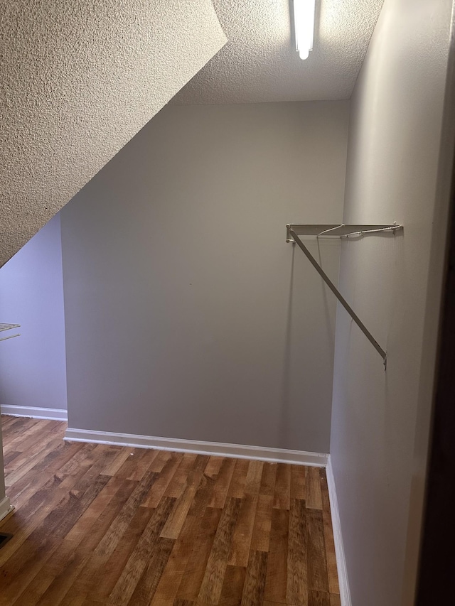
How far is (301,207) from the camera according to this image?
2643mm

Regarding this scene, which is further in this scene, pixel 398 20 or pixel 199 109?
pixel 199 109

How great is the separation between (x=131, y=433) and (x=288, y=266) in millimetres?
1688

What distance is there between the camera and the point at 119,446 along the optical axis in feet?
9.82

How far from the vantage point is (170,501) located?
2.36 metres

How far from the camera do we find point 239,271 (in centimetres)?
274

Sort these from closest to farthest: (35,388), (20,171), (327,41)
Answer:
(20,171)
(327,41)
(35,388)

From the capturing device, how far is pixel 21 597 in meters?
1.69

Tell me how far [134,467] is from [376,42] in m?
2.71

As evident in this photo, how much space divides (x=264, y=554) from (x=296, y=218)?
6.33 feet

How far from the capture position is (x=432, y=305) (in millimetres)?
762

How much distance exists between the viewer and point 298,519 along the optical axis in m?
2.23

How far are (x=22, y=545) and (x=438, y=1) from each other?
2585 millimetres

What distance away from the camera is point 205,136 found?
2.69 metres

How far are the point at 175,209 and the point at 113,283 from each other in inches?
27.1

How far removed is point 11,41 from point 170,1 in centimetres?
62

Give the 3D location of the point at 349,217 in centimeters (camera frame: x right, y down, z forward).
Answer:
(69, -48, 230)

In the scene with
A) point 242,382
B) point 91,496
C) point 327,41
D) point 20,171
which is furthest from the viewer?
point 242,382

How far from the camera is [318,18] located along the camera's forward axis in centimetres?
169

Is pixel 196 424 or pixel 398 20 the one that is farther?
pixel 196 424

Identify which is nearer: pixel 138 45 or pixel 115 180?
pixel 138 45

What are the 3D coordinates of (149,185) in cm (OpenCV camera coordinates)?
(-53, -81, 277)

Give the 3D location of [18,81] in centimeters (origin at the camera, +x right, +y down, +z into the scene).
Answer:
(-49, -52, 94)
